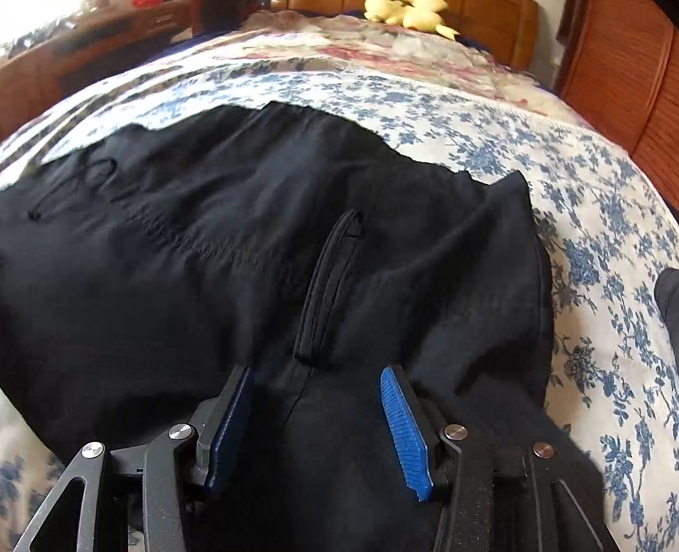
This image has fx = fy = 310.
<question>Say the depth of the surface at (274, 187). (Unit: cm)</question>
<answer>17.9 cm.</answer>
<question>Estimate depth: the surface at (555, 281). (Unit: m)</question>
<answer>0.214 m.</answer>
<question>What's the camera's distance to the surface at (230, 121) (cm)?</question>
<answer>24.8 cm.</answer>
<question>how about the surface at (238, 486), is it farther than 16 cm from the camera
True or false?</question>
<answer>False.</answer>
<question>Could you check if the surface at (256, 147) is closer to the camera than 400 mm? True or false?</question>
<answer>True.</answer>
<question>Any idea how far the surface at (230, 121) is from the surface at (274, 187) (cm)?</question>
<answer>12.9 cm.</answer>
